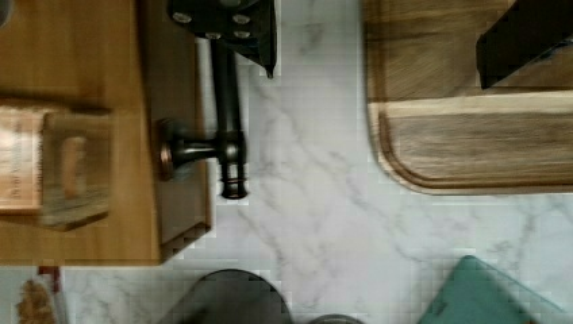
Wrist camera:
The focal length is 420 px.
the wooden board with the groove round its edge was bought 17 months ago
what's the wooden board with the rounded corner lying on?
a white marble-look surface
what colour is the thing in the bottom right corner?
teal green
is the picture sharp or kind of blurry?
kind of blurry
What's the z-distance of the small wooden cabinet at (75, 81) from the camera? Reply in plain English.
The range from the camera to the small wooden cabinet at (75, 81) is 30.2 cm.
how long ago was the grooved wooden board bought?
17 months ago
